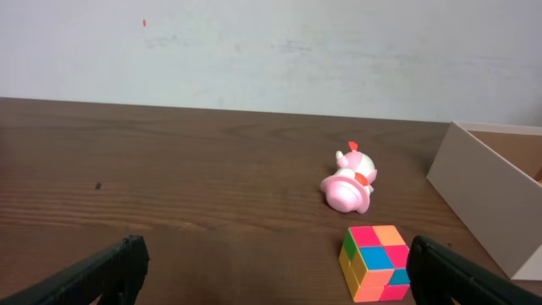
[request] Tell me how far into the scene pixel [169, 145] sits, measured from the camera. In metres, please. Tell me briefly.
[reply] The camera is separated from pixel [169, 145] by 0.467 m.
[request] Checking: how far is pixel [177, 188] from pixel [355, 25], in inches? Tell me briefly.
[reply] Measured in 3D, the distance from pixel [177, 188] to pixel [355, 25] is 17.4 in.
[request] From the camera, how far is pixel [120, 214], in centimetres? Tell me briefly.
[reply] Measured from the camera, pixel [120, 214] is 32.5 cm away.
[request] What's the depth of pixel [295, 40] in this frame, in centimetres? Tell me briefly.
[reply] The distance from the camera to pixel [295, 40] is 53.9 cm.
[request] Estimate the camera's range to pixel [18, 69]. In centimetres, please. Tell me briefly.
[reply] Measured from the camera, pixel [18, 69] is 54.3 cm away.
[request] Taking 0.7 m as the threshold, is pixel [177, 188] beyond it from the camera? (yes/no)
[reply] no
